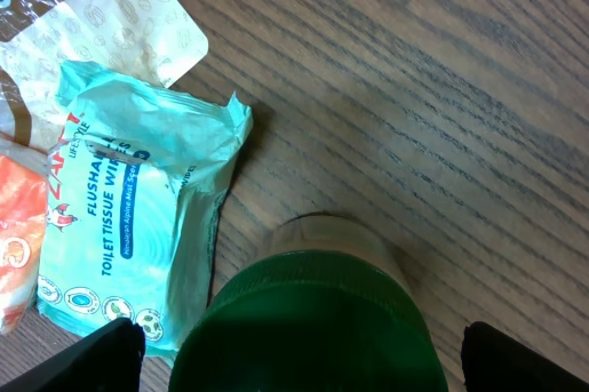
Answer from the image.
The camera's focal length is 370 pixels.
[request] A person stands in front of the camera, facing it. Which of their hands, left or right, is nearer to the green packet at (x=144, y=153)?
[reply] right
[request] If this photo were flipped left-to-right, would the green packet at (x=144, y=153) be to the left or right of the green lid?
[reply] right
[request] In 'the green packet at (x=144, y=153) is ___ the camera than the green lid', which phrase, farther from or closer to, would make the sentence wrong?
[reply] closer to
[request] Turn the image upside down: which of the green packet at (x=144, y=153) or the green lid would now appear lower?
[reply] the green packet
